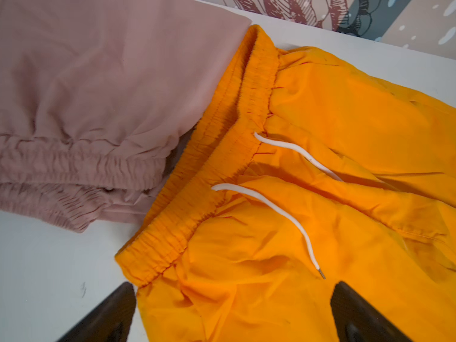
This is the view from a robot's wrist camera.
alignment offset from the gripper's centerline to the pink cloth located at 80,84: left by 0.149 meters; up by 0.073 meters
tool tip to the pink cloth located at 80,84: 0.231 meters
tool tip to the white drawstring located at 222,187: 0.119 meters
